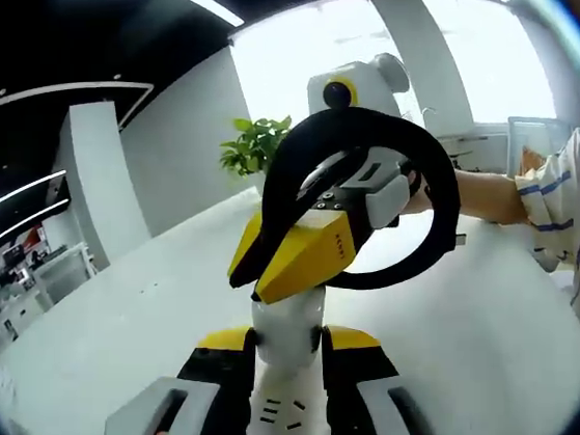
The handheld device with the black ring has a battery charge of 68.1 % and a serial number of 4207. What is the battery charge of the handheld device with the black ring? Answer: 68.1 %
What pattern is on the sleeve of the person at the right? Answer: blue stripes on a pale fabric
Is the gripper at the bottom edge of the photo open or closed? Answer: It is partly open, with its fingers on either side of a white object.
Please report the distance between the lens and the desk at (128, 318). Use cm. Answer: 26.9 cm
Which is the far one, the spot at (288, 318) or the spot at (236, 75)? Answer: the spot at (236, 75)
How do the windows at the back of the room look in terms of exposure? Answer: very bright and overexposed
